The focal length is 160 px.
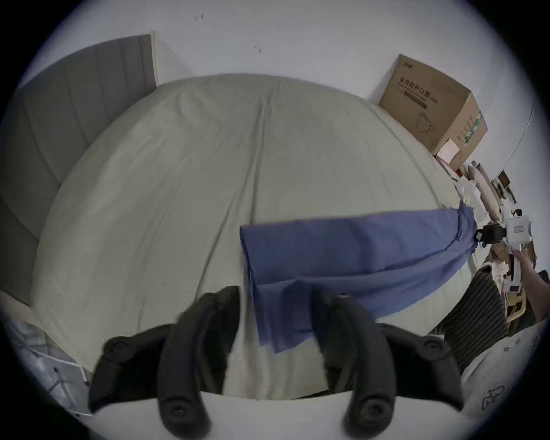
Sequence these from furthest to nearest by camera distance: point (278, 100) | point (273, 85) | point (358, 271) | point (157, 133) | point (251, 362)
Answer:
point (273, 85), point (278, 100), point (157, 133), point (358, 271), point (251, 362)

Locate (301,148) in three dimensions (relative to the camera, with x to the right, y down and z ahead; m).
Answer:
(0.049, -0.133, 0.281)

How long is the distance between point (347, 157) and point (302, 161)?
113mm

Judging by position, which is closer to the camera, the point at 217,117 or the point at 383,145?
the point at 217,117

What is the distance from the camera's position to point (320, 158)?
27.5 cm

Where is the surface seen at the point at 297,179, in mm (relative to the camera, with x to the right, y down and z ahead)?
(33, -62, 236)

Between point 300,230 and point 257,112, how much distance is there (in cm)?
33.2

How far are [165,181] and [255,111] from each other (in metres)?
0.289

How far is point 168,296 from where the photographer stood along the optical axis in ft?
0.422

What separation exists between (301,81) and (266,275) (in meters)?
1.012

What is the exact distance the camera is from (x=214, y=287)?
14.4 cm

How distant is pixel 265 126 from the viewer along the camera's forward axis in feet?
1.015

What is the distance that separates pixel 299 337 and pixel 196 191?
20.9cm

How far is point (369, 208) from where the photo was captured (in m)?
0.232

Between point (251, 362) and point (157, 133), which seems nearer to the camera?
point (251, 362)

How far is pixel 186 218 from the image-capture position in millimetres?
175

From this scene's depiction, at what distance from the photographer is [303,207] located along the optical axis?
210 mm

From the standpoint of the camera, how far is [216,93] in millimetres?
416

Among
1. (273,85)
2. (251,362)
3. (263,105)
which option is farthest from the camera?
(273,85)

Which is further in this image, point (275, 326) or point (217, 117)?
point (217, 117)

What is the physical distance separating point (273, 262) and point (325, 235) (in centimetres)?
7.2

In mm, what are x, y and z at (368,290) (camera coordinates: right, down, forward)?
(110, 81, 160)

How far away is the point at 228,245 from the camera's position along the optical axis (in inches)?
6.63
